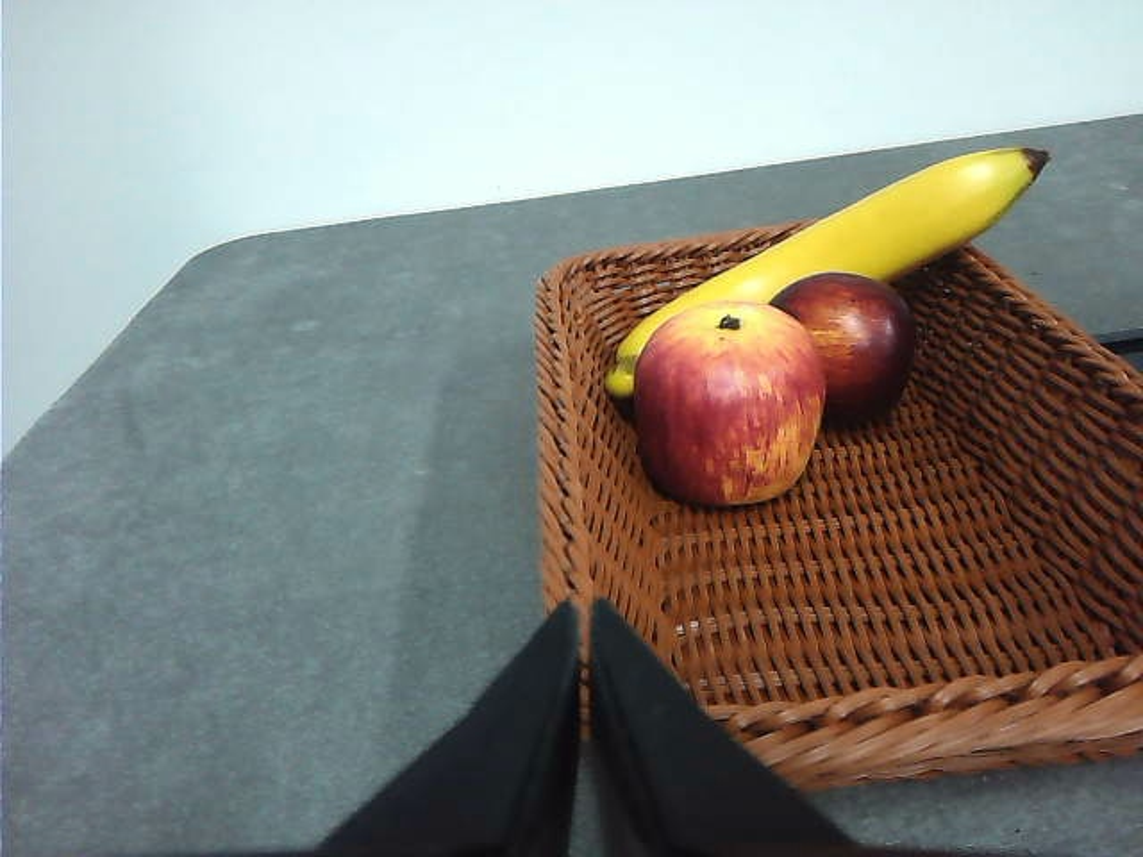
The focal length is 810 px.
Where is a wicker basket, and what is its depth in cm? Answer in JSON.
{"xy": [926, 611], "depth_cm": 25.5}
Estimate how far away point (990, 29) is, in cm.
64.7
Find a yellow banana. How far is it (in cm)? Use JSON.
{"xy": [931, 213], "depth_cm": 33.4}
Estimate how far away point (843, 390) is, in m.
0.318
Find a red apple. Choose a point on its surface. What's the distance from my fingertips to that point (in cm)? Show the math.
Where the fingertips would meet: pixel (591, 624), depth ≈ 12.3 cm
Red apple: pixel (727, 375), depth ≈ 27.1 cm
Ahead = object depth - fingertip depth = 27.1 - 12.3 = 14.8 cm
Right of the fingertips ≈ 4.7 cm
Down from the fingertips ≈ -4.8 cm
Distance = sqrt(ahead^2 + right^2 + down^2) = sqrt(14.8^2 + 4.7^2 + (-4.8)^2) = 16.3 cm
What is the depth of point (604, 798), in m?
0.221
